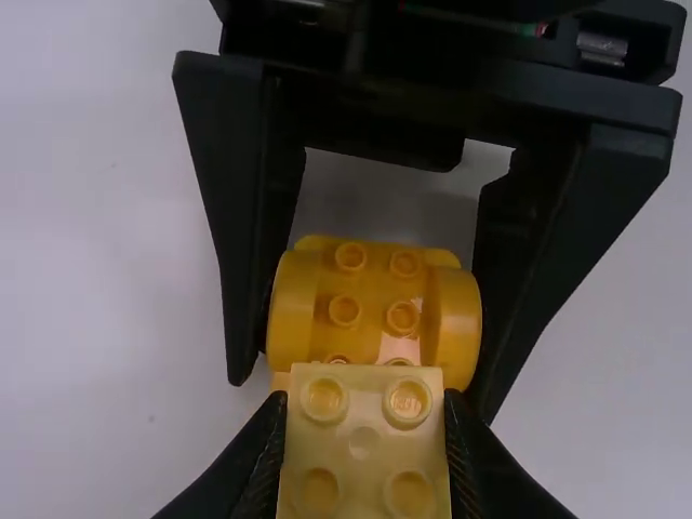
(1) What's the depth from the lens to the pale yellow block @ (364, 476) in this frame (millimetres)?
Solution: 86mm
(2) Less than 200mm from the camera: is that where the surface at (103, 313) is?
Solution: yes
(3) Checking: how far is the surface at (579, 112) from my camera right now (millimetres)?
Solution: 83mm
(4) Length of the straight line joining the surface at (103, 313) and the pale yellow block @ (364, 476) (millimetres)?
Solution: 99mm
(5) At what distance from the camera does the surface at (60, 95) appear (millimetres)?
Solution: 162mm
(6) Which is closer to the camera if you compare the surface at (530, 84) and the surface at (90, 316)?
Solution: the surface at (530, 84)
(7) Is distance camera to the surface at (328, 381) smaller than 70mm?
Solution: no
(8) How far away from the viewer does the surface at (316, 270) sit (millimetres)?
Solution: 109mm
